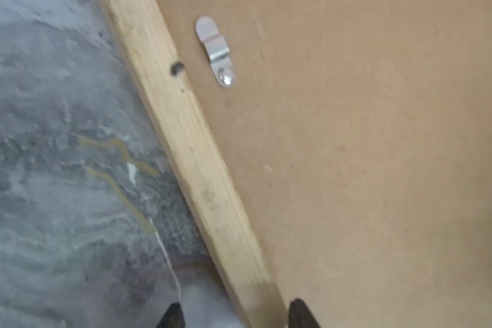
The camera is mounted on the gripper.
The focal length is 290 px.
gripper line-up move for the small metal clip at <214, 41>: left by 0.6 cm; up by 7.4 cm
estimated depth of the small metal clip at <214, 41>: 10.2 cm
